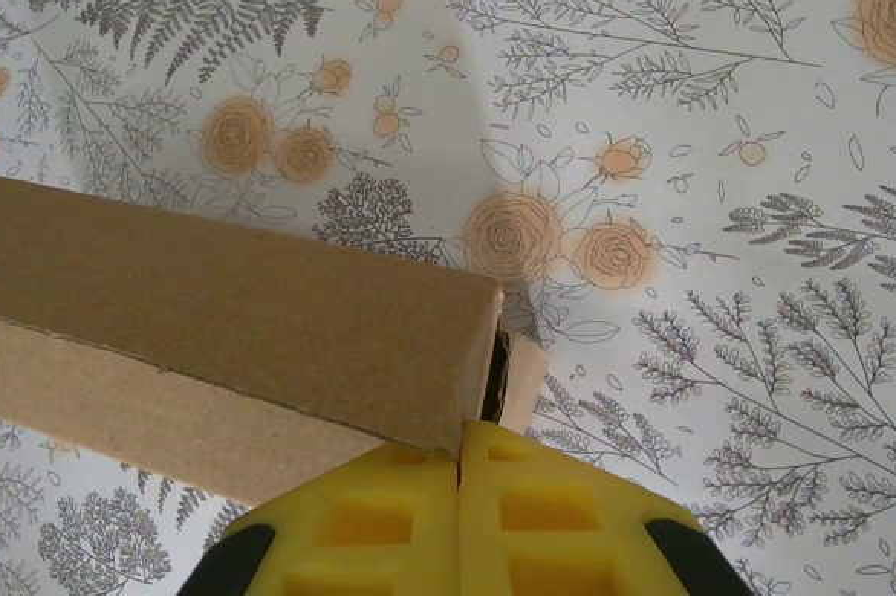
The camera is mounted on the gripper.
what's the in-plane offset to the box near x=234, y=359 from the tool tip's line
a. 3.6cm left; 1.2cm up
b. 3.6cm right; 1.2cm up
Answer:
a. 3.6cm left; 1.2cm up
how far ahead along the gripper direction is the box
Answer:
0.9cm
